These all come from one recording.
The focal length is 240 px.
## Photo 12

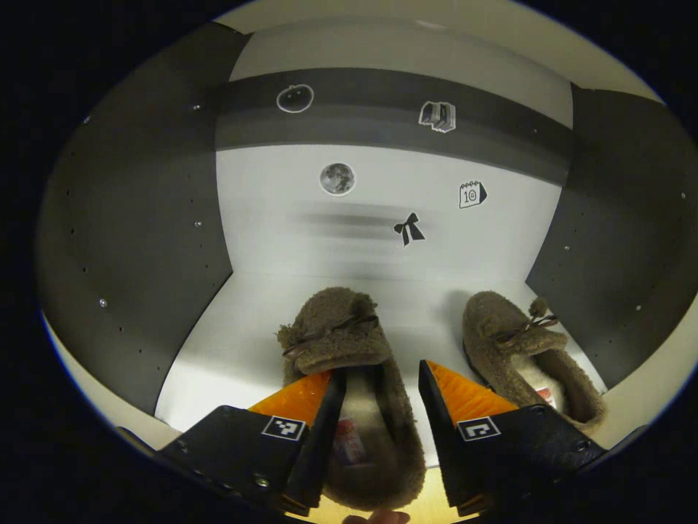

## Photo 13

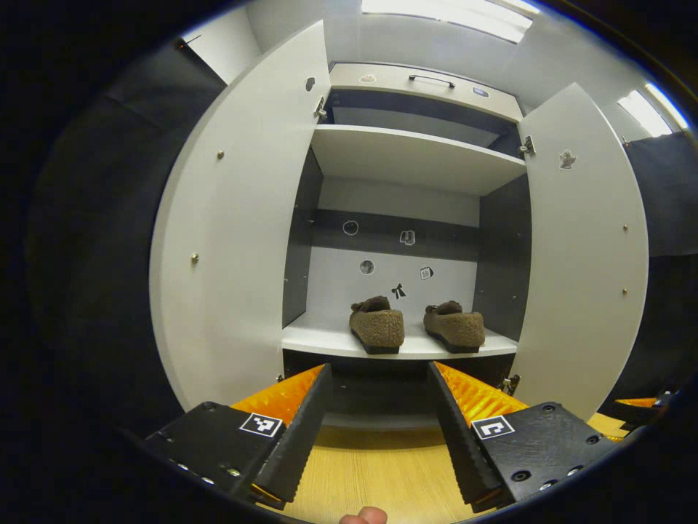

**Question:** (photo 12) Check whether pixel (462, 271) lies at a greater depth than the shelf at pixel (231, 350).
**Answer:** yes

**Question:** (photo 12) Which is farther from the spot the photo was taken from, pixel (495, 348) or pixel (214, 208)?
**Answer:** pixel (214, 208)

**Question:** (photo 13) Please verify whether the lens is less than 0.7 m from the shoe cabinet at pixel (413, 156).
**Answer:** yes

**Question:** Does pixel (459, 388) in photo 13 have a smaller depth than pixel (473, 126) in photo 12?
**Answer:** yes

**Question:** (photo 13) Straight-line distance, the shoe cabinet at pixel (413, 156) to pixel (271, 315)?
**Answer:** approx. 0.469 m

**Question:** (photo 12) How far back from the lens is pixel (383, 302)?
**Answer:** approx. 0.317 m

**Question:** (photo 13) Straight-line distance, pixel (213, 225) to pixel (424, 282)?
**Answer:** approx. 0.597 m

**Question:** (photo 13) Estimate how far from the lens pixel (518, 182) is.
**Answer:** approx. 0.411 m

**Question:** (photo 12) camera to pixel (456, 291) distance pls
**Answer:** approx. 0.336 m

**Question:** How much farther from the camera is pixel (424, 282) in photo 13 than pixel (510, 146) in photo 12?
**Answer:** 0.433 m

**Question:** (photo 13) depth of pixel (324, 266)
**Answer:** approx. 0.657 m

